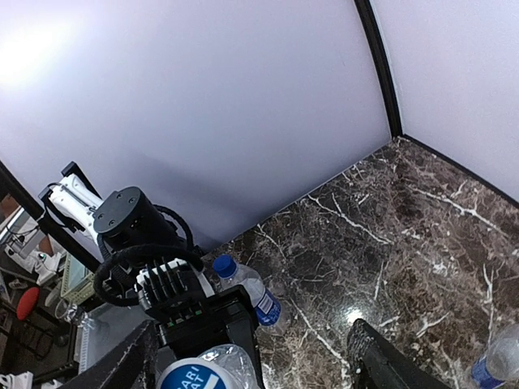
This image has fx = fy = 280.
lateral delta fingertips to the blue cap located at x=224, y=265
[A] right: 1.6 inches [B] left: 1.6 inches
[B]
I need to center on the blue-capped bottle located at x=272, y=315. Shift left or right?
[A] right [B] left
[A]
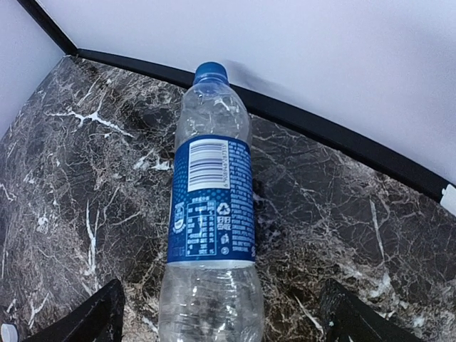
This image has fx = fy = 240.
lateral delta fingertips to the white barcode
Left: 0.3 inches
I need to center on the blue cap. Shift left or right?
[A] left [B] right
[A]
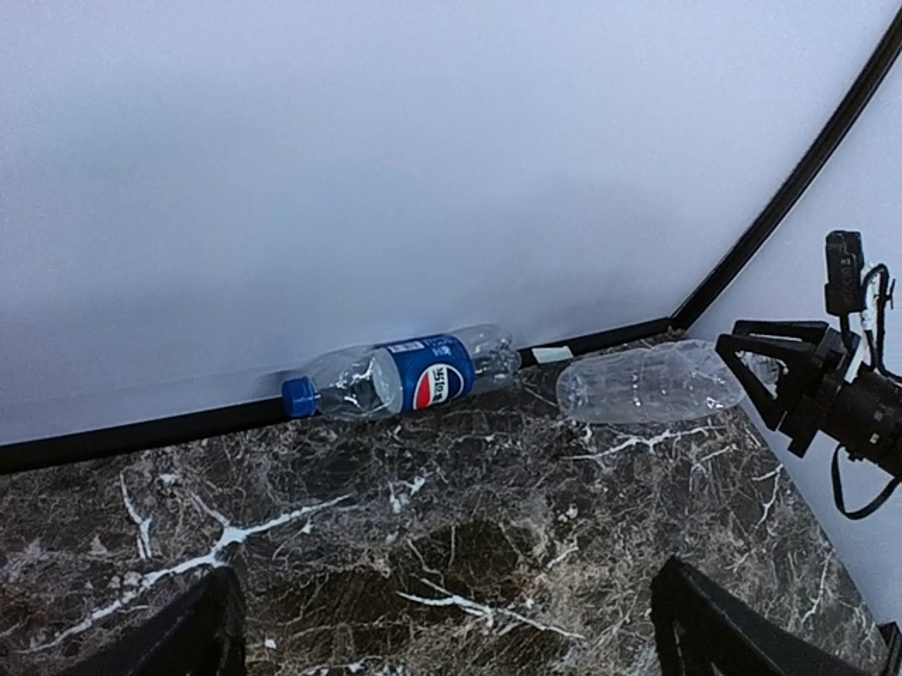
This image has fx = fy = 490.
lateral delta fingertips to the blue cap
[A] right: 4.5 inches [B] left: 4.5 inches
[B]
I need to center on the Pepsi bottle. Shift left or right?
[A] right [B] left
[B]
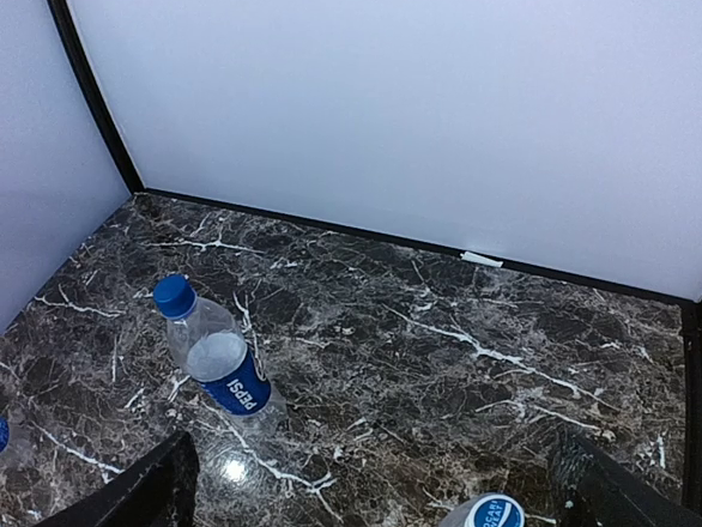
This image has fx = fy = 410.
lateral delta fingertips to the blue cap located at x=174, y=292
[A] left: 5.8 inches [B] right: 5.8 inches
[A]
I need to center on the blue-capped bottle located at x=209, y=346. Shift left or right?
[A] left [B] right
[A]
